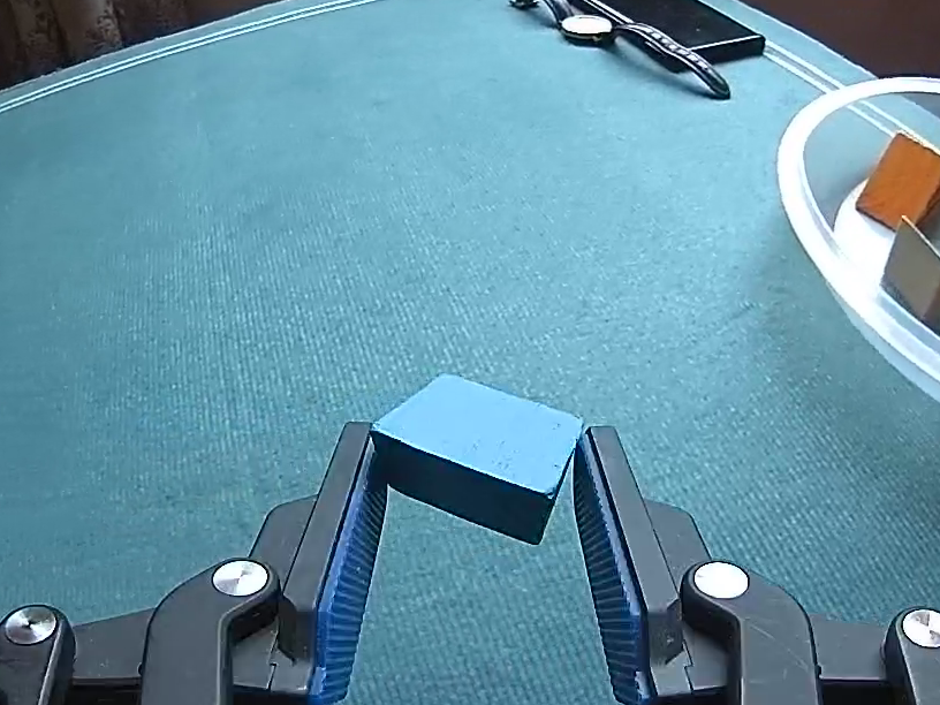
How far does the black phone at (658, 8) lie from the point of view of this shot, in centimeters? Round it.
43 centimeters.

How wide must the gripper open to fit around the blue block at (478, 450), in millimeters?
30 millimeters.

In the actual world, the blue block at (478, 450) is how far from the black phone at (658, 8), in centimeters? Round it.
40 centimeters.

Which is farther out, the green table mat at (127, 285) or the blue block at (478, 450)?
The green table mat.

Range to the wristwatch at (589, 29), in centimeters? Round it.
41 centimeters.

